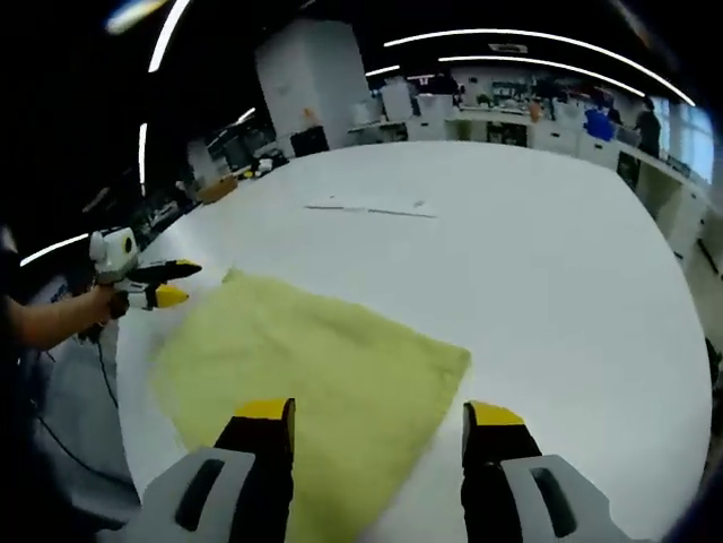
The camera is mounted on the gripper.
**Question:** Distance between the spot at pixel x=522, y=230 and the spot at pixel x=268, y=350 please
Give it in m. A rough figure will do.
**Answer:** I'd say 0.34 meters.

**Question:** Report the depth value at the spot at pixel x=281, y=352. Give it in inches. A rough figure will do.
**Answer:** Approximately 8 inches.

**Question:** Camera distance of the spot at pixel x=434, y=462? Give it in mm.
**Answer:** Its depth is about 121 millimeters.

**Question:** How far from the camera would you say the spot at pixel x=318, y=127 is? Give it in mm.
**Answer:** Around 2244 millimeters.

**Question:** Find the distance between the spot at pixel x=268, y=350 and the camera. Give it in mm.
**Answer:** 215 millimeters, roughly.

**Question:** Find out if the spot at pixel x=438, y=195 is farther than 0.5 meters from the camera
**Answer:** nope

